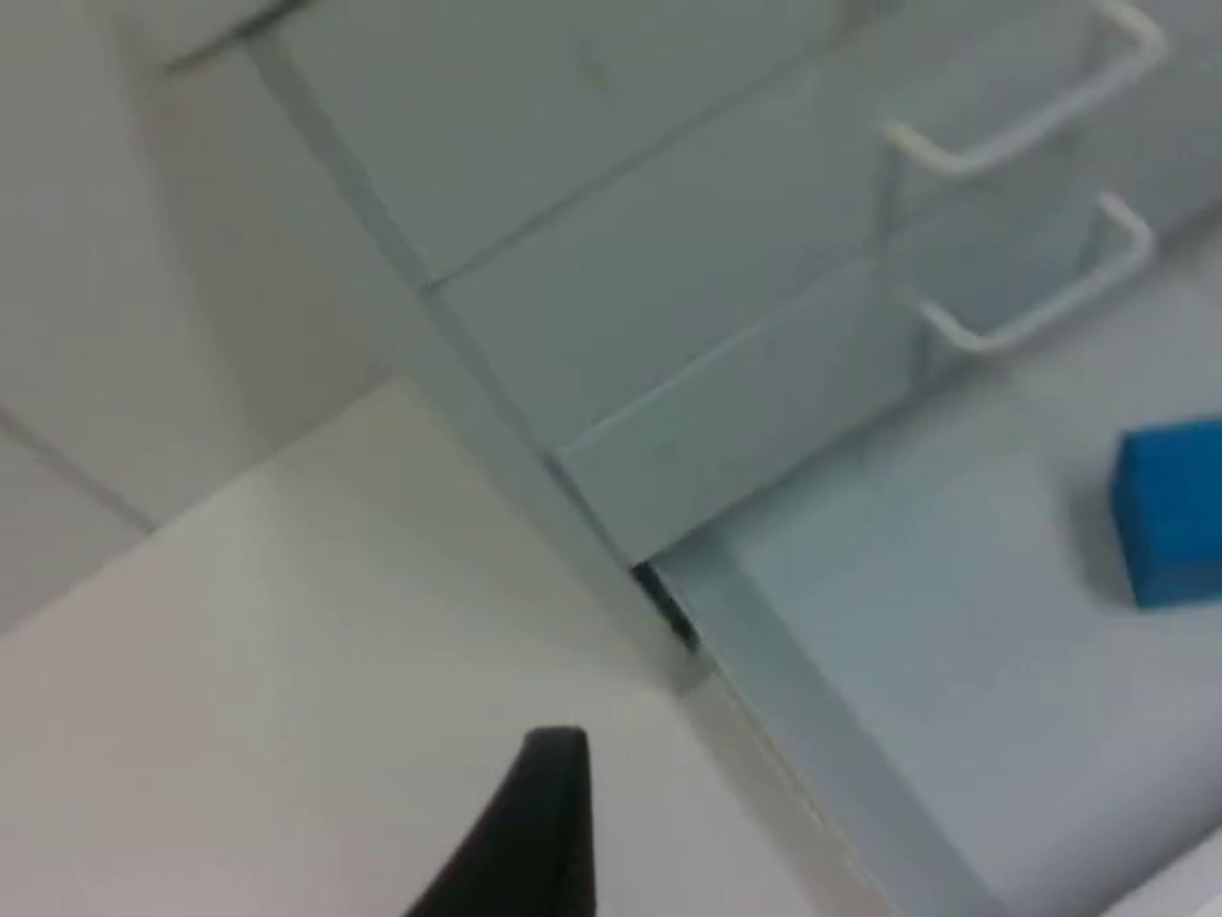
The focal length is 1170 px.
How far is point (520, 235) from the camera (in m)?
0.285
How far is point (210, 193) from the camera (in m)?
0.534
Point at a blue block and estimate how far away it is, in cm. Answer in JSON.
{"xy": [1167, 514], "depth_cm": 39.2}
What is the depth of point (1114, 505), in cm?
44.6
